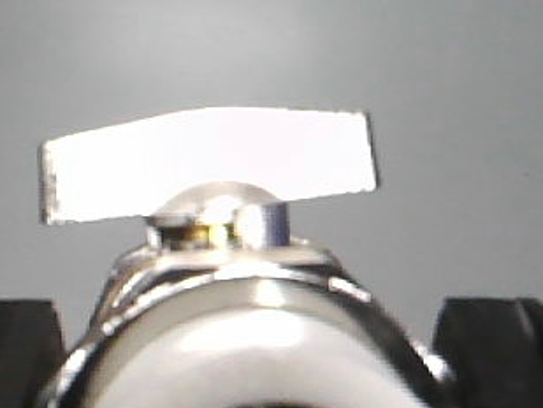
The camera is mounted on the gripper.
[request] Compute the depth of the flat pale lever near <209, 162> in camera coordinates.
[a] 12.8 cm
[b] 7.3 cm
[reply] [a]
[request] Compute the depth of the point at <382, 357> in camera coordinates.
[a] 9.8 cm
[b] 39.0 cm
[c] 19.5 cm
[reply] [a]
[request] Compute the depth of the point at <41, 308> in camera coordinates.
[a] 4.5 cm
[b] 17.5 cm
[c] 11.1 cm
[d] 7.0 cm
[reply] [c]
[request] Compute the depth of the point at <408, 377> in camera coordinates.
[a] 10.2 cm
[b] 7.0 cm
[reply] [a]
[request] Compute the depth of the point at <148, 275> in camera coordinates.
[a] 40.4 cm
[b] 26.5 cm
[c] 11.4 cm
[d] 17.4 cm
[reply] [c]
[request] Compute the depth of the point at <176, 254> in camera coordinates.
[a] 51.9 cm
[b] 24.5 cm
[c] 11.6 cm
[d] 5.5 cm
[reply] [c]
